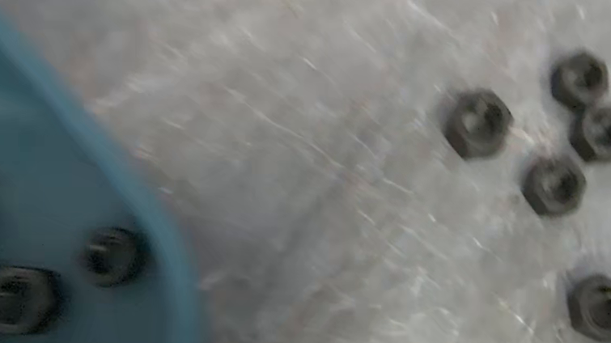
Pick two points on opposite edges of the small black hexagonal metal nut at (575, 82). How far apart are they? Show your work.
Actual size ~ 2.5 cm
Edge pixels: (552, 93), (606, 68)
Size in pixels = sqrt((606 - 552)**2 + (93 - 68)**2) = 60 px
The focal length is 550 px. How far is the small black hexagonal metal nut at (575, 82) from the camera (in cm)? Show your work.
Depth = focal length * actual size / size in pixels = 550 * 2.5 / 60 = 22.9 cm
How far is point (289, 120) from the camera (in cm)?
22.2
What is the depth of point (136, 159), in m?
0.21
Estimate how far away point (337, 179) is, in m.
0.22
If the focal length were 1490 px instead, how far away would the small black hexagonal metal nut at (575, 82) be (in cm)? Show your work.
Depth = focal length * actual size / size in pixels = 1490 * 2.5 / 60 = 62.1 cm
